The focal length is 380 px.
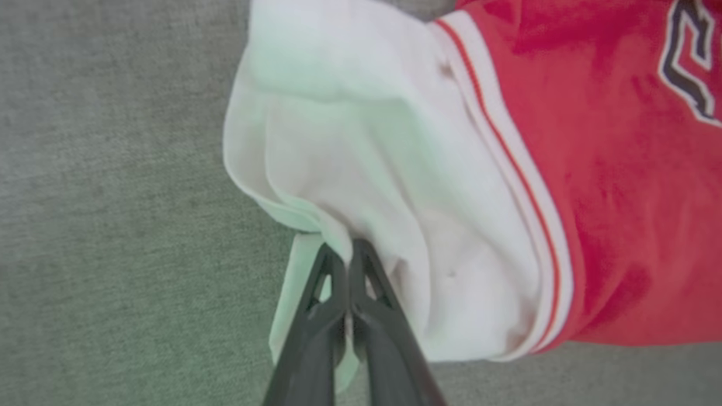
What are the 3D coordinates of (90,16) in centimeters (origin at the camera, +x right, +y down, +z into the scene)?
(-9.1, -6.3, 12.1)

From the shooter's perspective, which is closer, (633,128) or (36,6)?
(36,6)

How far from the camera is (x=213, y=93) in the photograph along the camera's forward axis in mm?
128

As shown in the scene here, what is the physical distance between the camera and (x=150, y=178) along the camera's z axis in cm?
12.4

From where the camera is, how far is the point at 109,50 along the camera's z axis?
0.400 ft

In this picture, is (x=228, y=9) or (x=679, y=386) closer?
(x=228, y=9)

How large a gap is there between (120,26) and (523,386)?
0.672 ft

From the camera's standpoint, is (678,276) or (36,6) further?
(678,276)

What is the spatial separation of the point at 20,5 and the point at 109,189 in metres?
0.070

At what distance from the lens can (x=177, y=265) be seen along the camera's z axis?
0.413 ft

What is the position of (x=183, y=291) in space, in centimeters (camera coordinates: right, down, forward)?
(-6.0, 3.0, 12.7)

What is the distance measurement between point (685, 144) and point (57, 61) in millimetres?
243

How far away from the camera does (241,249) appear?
13.0 centimetres

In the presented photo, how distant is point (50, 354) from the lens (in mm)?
119

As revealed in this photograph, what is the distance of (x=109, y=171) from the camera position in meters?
0.121

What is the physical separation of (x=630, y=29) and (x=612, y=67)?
0.056ft

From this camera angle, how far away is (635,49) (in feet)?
0.505

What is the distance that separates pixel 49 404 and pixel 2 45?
12.0 cm

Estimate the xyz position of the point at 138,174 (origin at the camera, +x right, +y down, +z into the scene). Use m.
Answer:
(-0.074, -0.009, 0.123)

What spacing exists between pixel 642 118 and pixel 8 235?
0.777 feet

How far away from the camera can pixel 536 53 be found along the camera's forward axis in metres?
0.137
